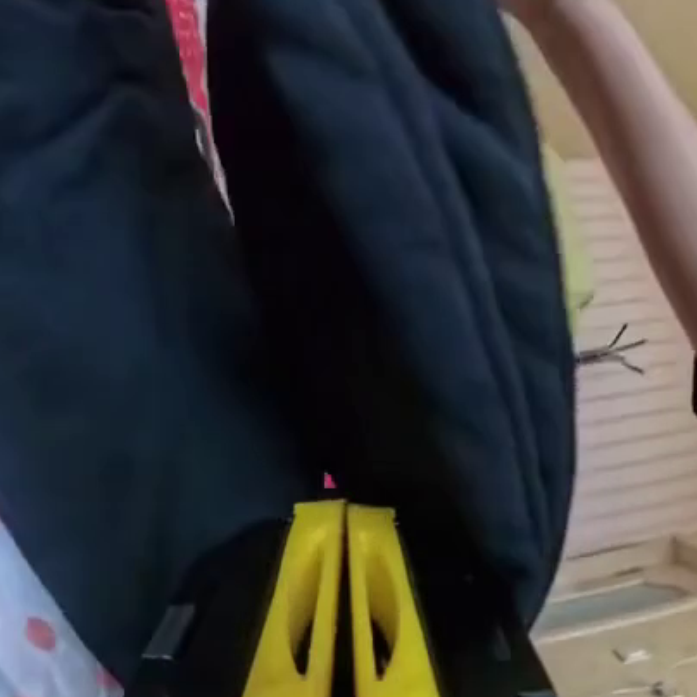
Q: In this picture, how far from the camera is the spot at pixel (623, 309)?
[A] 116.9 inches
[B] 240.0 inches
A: A
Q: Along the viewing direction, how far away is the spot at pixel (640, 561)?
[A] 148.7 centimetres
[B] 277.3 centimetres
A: B
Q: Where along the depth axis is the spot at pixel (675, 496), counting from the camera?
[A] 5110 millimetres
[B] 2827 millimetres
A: B
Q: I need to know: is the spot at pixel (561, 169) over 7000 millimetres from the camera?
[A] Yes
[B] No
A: B
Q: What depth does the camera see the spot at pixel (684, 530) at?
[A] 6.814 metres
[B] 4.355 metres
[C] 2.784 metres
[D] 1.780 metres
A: C
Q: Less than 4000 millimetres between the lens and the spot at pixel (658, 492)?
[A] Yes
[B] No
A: A
